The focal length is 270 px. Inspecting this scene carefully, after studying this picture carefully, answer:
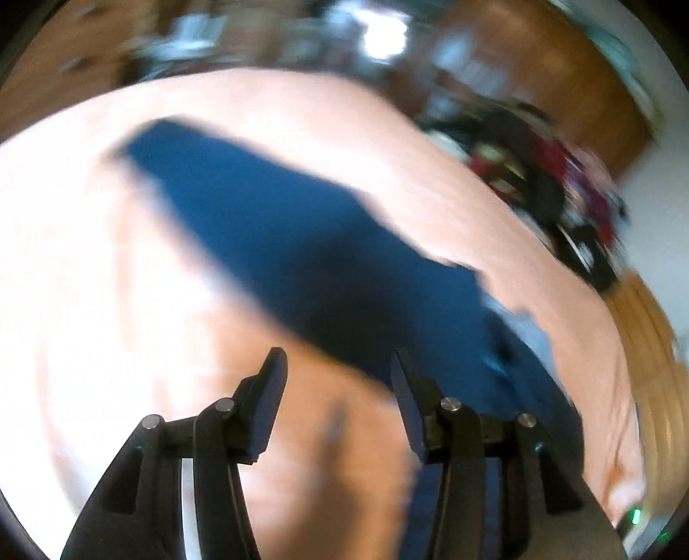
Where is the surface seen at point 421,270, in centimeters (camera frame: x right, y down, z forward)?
(8.4, -2.1, 27.6)

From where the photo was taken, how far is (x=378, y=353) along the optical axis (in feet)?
0.63

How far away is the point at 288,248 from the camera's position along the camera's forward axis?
0.20 m

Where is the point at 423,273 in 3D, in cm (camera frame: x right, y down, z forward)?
(8.6, -1.7, 27.5)

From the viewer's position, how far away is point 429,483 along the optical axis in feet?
0.49

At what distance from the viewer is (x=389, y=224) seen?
306 millimetres

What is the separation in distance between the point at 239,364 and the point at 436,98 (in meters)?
1.91

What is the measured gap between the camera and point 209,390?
117 millimetres

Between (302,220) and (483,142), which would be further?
(483,142)

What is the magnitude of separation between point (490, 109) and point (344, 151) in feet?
4.25

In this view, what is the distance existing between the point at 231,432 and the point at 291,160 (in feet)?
0.90

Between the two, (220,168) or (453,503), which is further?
(220,168)

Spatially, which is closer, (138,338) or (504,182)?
(138,338)

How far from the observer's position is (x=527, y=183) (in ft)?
3.89

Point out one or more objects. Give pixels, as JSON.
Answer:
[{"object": "bedspread", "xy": [108, 280]}]

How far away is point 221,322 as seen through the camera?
141 millimetres

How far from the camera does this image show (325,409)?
147mm

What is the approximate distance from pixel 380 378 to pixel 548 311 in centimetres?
66.3
